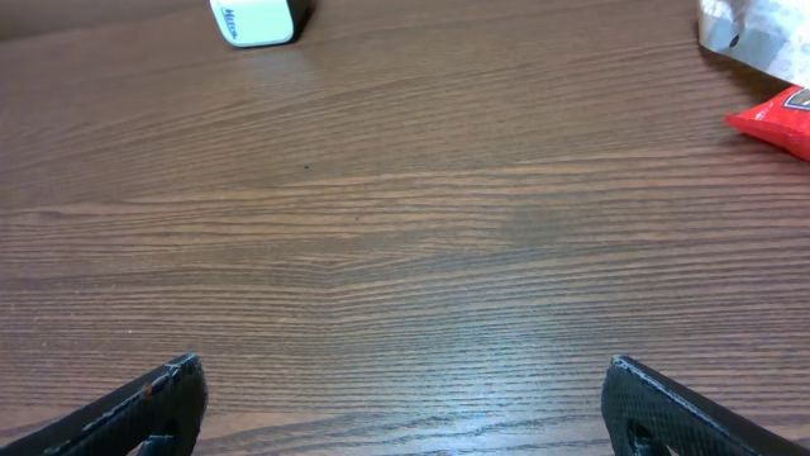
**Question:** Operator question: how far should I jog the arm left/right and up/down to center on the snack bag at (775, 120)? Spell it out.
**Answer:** Right: twenty-one centimetres, up: three centimetres.

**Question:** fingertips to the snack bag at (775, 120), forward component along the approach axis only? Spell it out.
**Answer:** Seventeen centimetres.

